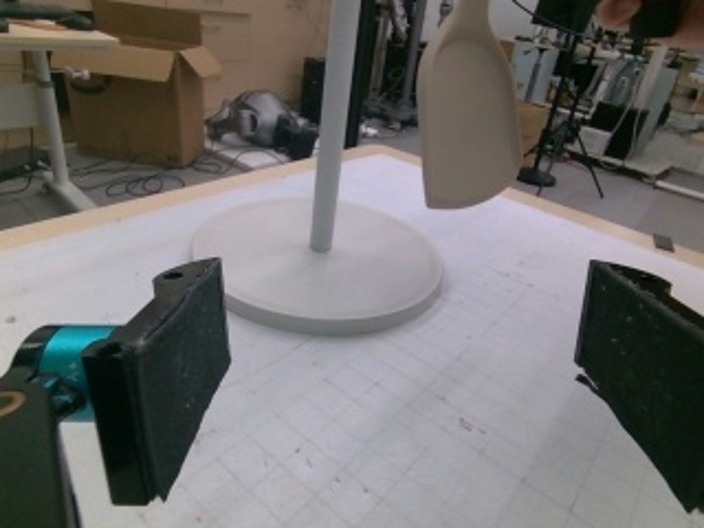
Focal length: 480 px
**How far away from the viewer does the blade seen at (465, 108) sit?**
Approximately 24.6 cm

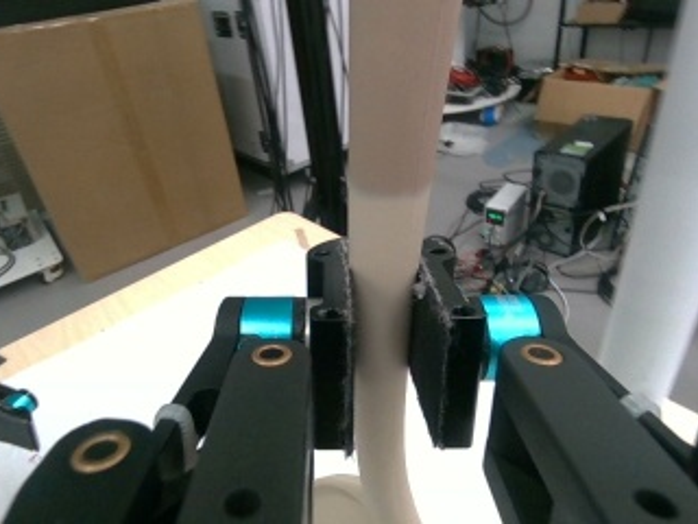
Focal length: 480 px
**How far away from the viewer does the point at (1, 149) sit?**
Approximately 195.4 cm

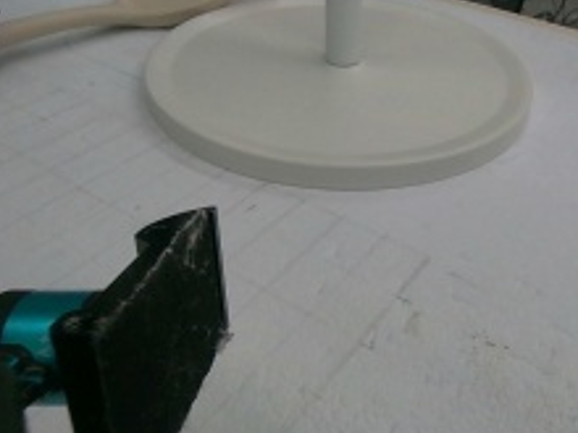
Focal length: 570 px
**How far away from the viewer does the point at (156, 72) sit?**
Approximately 30.3 cm

